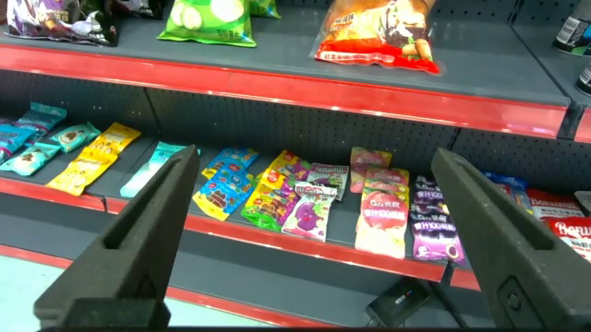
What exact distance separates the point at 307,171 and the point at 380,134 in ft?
0.738

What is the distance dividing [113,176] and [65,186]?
0.396ft

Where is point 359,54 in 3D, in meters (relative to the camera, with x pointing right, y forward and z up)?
(0.092, 0.441, 0.175)

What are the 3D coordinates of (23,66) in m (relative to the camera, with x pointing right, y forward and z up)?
(-0.466, 0.514, 0.185)

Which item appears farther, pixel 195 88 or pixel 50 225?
pixel 50 225

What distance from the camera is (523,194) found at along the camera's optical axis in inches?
30.13

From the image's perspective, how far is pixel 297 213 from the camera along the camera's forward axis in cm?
73.4

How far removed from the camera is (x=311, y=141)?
34.64 inches

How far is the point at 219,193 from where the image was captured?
76.7 centimetres

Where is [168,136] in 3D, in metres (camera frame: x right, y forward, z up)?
(-0.411, 0.968, 0.120)

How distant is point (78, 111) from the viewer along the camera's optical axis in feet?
3.331

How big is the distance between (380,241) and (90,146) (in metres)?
0.891

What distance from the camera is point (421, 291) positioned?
38.84 inches

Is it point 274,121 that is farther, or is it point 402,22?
point 274,121

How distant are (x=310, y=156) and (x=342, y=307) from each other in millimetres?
492

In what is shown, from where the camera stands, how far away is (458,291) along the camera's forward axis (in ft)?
3.295

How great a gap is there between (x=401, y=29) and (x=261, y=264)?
2.832ft

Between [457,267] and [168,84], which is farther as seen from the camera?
[457,267]

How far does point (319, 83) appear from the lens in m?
0.420

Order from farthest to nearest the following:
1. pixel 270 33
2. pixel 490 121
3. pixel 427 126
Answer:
1. pixel 427 126
2. pixel 270 33
3. pixel 490 121

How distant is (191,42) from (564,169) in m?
0.917

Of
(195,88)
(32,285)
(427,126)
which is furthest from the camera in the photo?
(32,285)

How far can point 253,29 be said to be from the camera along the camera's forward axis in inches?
21.46
